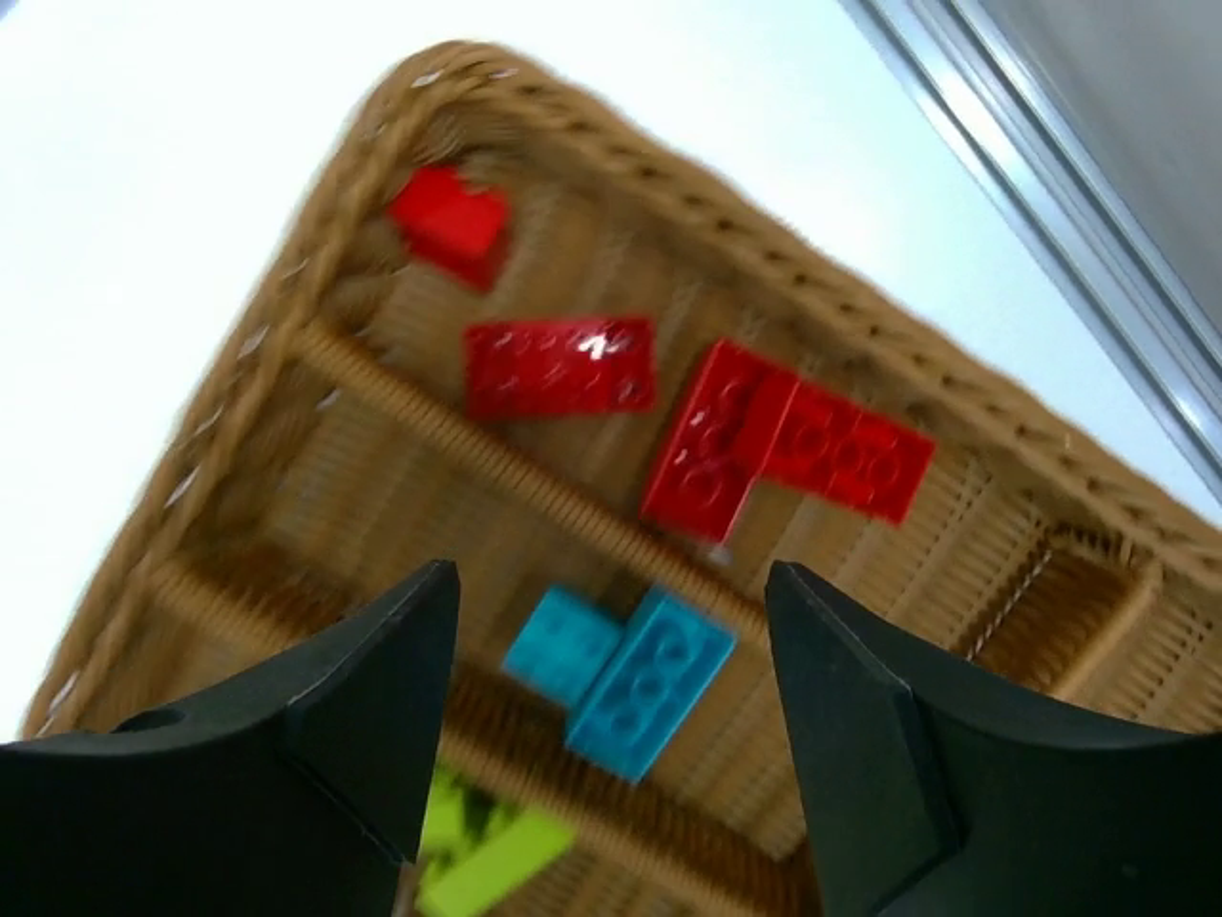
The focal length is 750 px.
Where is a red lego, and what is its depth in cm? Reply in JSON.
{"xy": [451, 224], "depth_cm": 23.0}
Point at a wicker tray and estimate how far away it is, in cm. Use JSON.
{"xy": [325, 467], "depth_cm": 27.9}
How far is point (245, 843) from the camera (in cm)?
6.4
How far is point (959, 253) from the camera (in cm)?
27.3
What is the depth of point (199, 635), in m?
0.286
